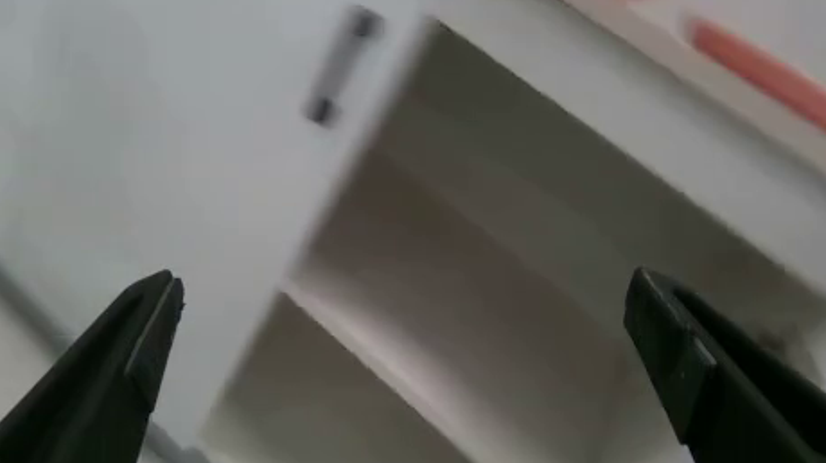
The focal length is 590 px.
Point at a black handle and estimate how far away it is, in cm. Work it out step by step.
Position in the image: (361, 24)
Edges: (314, 121), (370, 11)
Span in pixels = √((370 - 314)² + (121 - 11)²) = 123 px
Real span ≈ 10.5 cm
Distance from the camera = focal length × real span / span in pixels = 590 × 10.5 / 123 = 50.4 cm
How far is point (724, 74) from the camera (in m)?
0.36
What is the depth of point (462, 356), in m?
0.64
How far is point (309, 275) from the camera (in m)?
0.63
